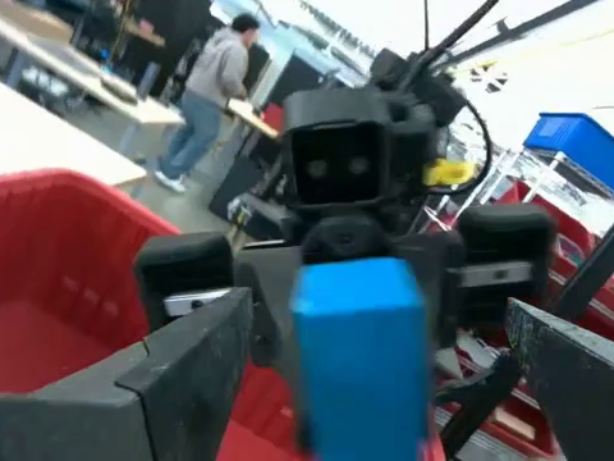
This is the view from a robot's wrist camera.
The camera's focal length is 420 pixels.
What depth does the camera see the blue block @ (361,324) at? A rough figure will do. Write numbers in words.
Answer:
Ninety millimetres.
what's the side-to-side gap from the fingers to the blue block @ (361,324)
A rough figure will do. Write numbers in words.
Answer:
Left by five millimetres.
